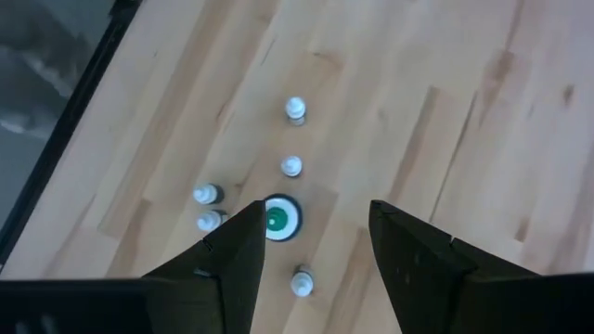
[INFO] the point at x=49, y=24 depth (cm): 32
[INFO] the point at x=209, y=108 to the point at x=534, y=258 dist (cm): 34
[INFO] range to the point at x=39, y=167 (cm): 30
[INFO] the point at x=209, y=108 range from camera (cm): 31
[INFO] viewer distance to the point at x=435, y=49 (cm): 31
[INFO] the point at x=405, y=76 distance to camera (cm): 30
